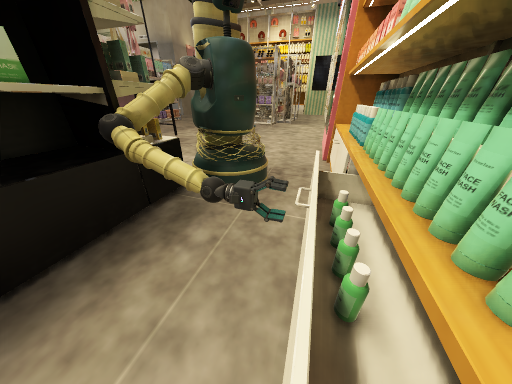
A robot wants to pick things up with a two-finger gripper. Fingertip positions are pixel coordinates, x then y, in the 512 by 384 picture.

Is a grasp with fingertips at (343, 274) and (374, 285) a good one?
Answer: Yes

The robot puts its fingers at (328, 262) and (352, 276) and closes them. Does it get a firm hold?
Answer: No

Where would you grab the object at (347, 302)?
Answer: [[345, 272], [371, 287]]

